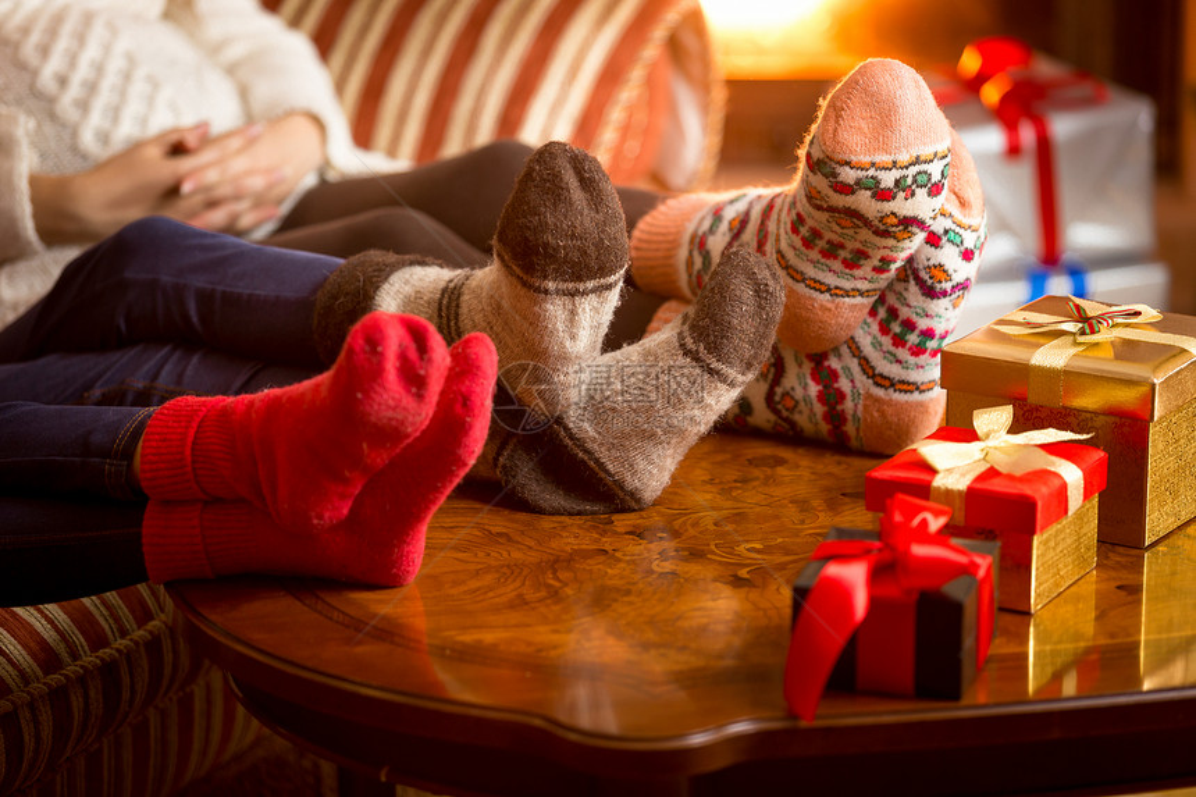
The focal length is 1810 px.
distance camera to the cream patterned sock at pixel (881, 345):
1310mm
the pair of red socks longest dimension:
228mm
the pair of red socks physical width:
126mm
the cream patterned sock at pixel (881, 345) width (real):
78mm
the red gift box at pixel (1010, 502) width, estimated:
126mm
